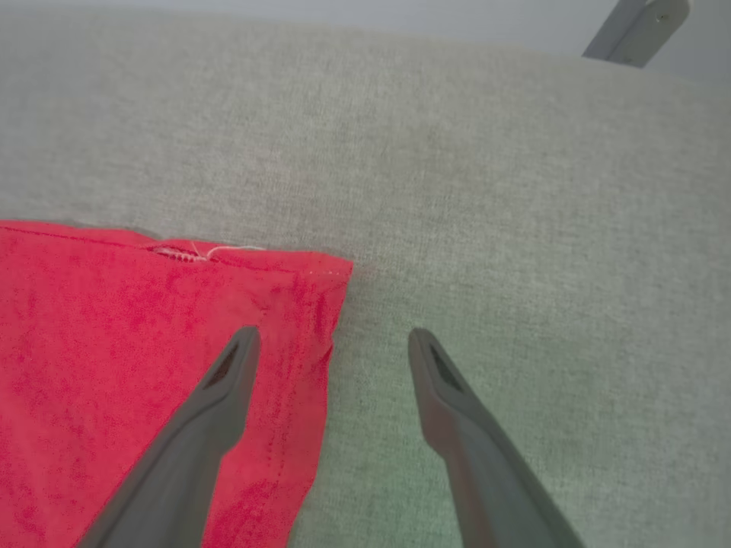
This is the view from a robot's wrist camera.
1. Let me know whether point (406, 301) is farther from the camera than 7 cm.
Yes.
2. I'd like to know the distance between point (406, 301) and point (448, 298).
1.7 cm.
3. Do you think point (448, 298) or point (320, 48) is closer to the camera?
Point (448, 298).
4. Which object has the greater depth, point (324, 415) or point (382, 124)?
Point (382, 124).
5. For this image, is the camera closer to point (475, 477) or not, when compared with point (226, 191)?
Yes.
